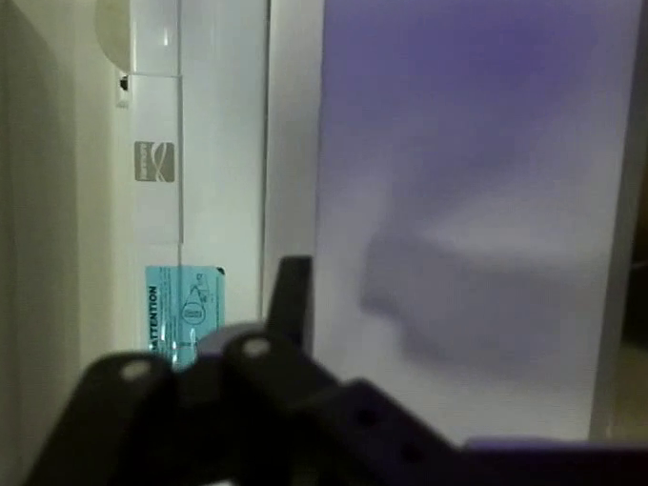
**Question:** Who's farther from the camera here, point (63, 142) or point (167, 349)?
**Answer:** point (63, 142)

**Question:** Who's farther from the camera here, point (222, 213) or point (111, 324)?
**Answer:** point (111, 324)

**Question:** Work out how far point (63, 142) is from point (222, 213).
**Answer:** about 0.569 meters

